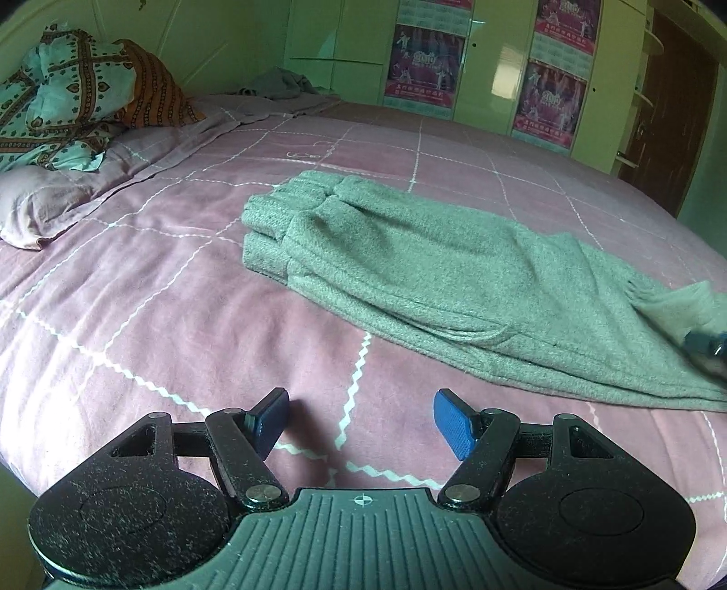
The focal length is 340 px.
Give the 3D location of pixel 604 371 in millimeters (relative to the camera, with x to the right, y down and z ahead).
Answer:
(145, 36, 170)

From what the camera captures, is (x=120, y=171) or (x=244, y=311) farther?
(x=120, y=171)

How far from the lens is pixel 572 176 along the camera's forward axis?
0.637 metres

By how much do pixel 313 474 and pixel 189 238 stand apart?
0.739 feet

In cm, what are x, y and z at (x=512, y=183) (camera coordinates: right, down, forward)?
(24.0, -21.0, 50.3)

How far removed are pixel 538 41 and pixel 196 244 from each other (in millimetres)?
2191

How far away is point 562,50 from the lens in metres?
1.334

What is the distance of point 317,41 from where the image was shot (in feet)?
4.978

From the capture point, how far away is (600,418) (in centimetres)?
16.0

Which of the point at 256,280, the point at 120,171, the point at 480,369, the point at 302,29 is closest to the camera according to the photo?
the point at 480,369

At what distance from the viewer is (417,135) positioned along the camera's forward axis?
0.662 metres

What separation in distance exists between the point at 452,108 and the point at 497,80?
1.124 ft

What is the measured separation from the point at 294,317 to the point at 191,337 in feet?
0.206

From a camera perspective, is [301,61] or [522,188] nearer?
[522,188]

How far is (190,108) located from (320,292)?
2.289 feet

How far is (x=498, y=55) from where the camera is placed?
1460 millimetres

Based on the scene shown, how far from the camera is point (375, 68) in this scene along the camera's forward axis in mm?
1614

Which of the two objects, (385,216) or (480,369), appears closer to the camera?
(480,369)

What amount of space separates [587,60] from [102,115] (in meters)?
2.360

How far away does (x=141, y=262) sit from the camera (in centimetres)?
23.2

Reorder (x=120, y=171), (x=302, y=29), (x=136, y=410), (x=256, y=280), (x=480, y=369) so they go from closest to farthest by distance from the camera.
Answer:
(x=136, y=410) → (x=480, y=369) → (x=256, y=280) → (x=120, y=171) → (x=302, y=29)

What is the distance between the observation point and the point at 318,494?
0.205 feet

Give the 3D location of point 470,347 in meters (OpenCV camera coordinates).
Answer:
(0.057, 0.020, 0.183)
